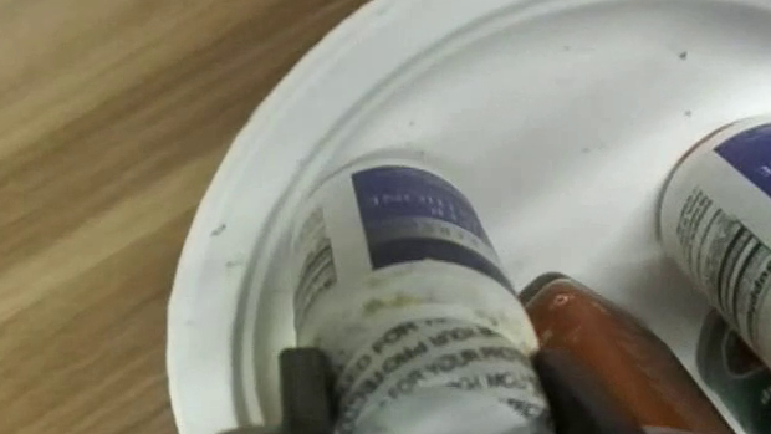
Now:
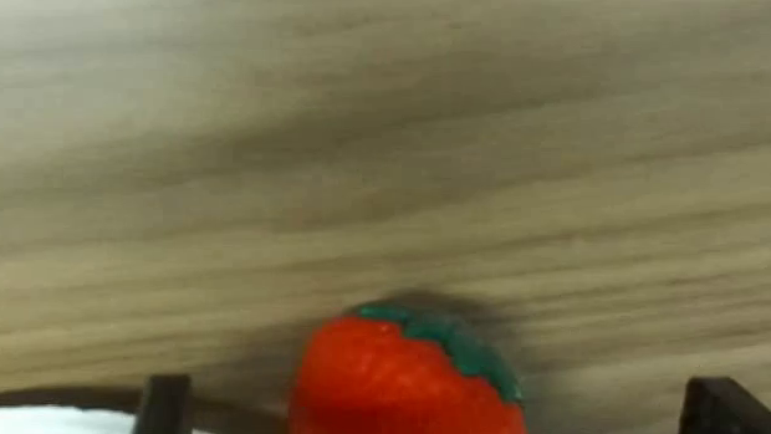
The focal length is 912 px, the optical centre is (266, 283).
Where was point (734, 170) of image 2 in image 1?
out of view
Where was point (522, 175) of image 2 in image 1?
out of view
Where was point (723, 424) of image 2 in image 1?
on the gripper
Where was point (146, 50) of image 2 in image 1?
out of view
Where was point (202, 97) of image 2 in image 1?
out of view
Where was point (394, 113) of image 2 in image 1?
out of view
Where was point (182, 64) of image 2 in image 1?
out of view
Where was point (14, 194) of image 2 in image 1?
out of view
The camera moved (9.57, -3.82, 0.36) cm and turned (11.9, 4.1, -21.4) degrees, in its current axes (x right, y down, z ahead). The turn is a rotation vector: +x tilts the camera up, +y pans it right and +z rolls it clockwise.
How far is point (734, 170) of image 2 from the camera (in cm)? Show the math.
Match in image 1: out of view, so can't triangulate
Depth ≈ 18.6 cm
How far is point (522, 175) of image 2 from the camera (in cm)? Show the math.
Match in image 1: out of view, so can't triangulate
Depth ≈ 18.8 cm
